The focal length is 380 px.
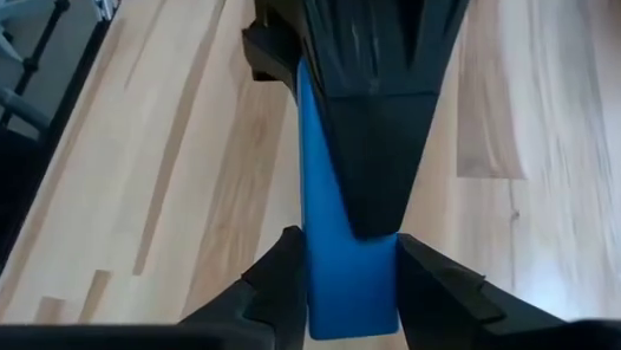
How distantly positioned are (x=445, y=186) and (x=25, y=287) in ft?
1.112

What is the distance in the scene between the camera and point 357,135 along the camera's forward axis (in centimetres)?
9.0

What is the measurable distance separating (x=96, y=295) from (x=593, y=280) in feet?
1.085

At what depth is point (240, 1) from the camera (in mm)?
385

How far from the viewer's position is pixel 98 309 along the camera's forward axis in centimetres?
28.5

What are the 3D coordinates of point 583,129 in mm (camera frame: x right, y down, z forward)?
(172, -29, 238)

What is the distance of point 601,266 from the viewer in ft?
0.674

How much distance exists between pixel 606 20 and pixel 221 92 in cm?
29.6

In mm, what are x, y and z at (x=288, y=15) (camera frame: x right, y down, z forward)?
(-5, -37, 91)

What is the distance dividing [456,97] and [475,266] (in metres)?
0.120

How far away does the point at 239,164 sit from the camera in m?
0.303

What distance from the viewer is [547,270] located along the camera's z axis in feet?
0.696

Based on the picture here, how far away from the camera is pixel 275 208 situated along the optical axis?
0.278 m

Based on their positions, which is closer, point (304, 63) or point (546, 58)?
point (304, 63)

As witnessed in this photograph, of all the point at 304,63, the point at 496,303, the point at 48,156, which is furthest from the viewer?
the point at 48,156

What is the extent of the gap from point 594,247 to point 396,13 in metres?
0.200

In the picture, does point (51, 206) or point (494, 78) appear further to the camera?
point (51, 206)

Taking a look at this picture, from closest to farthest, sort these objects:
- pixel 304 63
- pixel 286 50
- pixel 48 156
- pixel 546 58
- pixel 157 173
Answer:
pixel 304 63
pixel 286 50
pixel 546 58
pixel 157 173
pixel 48 156

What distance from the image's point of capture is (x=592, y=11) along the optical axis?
27.1cm

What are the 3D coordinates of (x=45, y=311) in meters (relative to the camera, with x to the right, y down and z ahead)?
(-0.207, 0.107, 0.298)

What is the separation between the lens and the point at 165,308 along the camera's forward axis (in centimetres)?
27.0

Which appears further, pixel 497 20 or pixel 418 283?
pixel 497 20

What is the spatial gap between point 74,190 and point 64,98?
124mm
